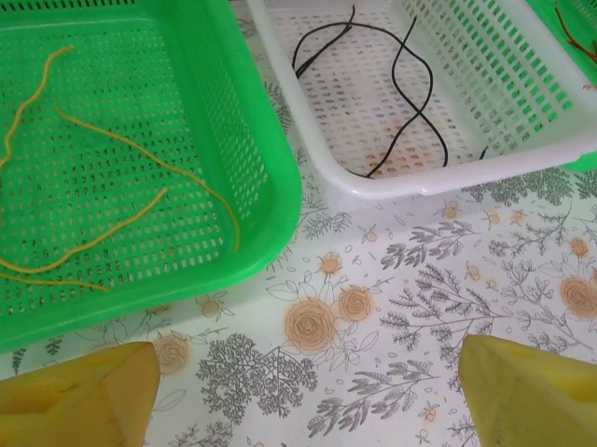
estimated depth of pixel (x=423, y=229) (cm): 34
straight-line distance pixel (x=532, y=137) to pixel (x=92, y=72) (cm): 43
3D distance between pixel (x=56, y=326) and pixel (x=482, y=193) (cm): 37
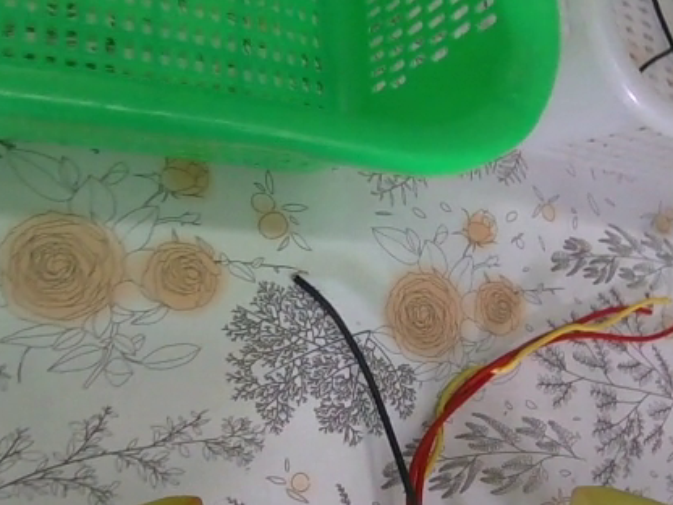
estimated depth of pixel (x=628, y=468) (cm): 30
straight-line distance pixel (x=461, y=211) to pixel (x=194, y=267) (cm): 13
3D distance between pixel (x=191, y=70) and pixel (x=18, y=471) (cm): 16
